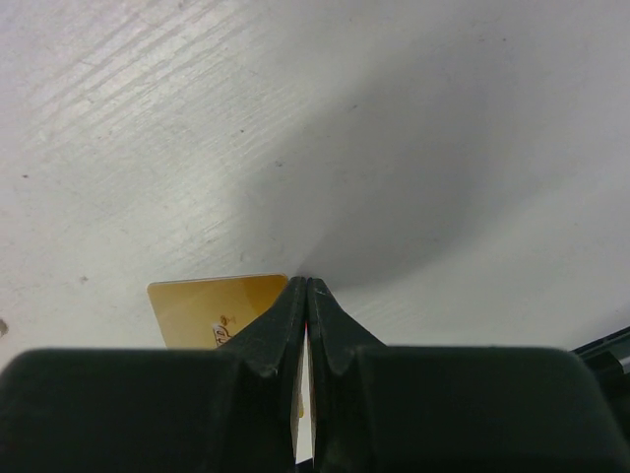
The distance between the camera and the spot at (573, 136) comes out to 13 centimetres.
The camera is separated from the spot at (572, 117) by 12 centimetres.
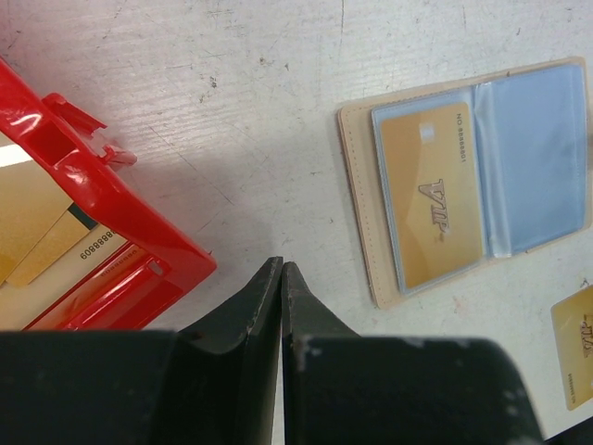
The distance between the camera and the spot at (565, 209) comes out to 21 centimetres.
The camera is separated from the spot at (119, 206) by 8 centimetres.
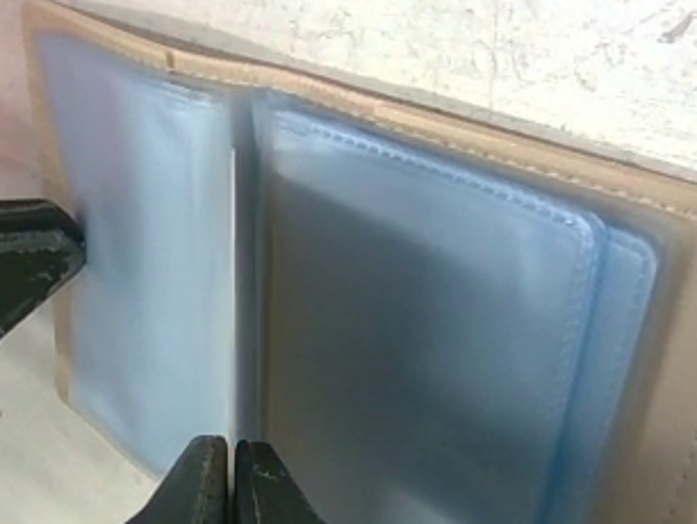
The distance between the camera and the spot at (222, 329) comes out to 17 centimetres.
The camera is separated from the spot at (438, 356) by 14 centimetres.
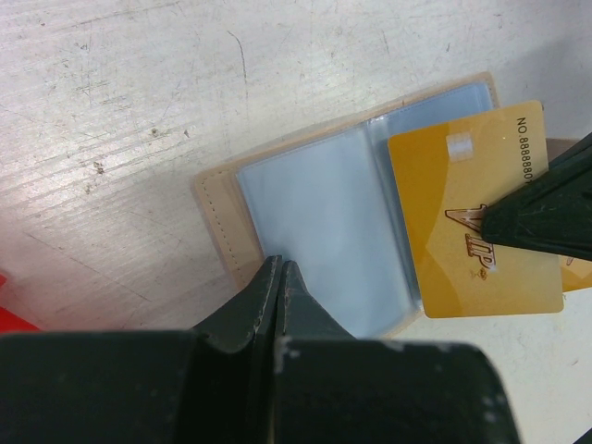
The distance between the camera and the spot at (487, 312) comes out to 15 centimetres.
The camera is separated from the spot at (148, 120) by 13 centimetres.
